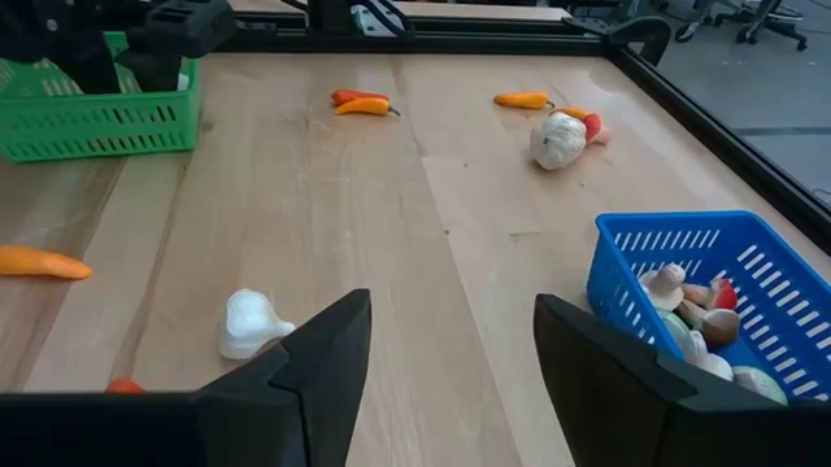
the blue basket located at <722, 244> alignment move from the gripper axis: 0.186 m to the right, 0.045 m down.
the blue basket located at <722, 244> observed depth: 0.270 m.
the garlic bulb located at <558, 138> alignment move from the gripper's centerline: 0.104 m to the right, 0.009 m up.
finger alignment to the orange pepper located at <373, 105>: 0.055 m to the left, 0.031 m up.
